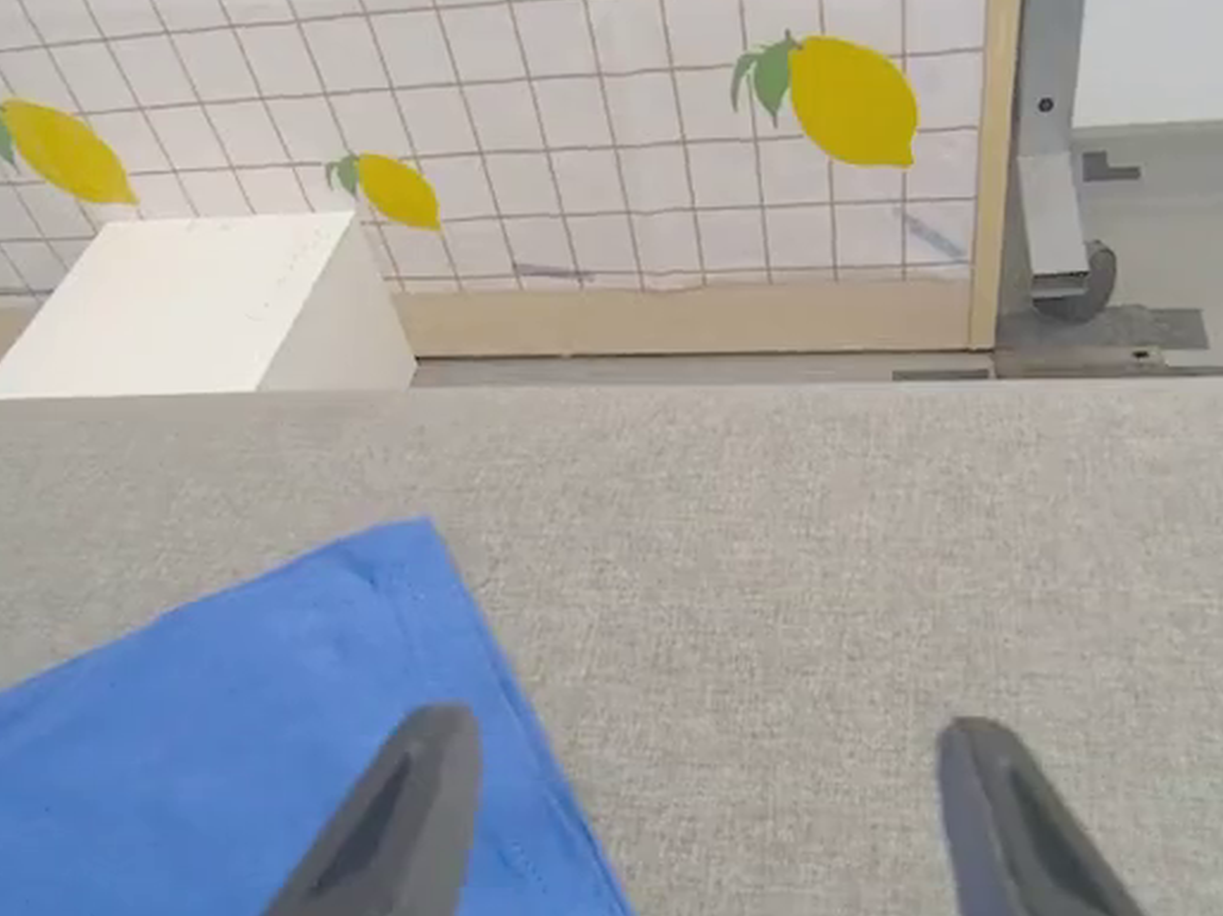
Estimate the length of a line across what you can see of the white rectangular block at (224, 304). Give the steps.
Real size ≈ 25.6 cm
Edges: (41, 309), (389, 300)
Size in the image = √((389 - 41)² + (309 - 300)²) = 348 px
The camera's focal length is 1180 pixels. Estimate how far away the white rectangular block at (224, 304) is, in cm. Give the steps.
Depth = focal length × real size / size in the image = 1180 × 25.6 / 348 = 86.8 cm
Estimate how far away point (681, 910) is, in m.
0.247
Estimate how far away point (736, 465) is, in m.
0.344
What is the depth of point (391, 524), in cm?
33.3
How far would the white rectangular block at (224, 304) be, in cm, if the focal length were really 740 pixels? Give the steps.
Depth = focal length × real size / size in the image = 740 × 25.6 / 348 = 54.4 cm
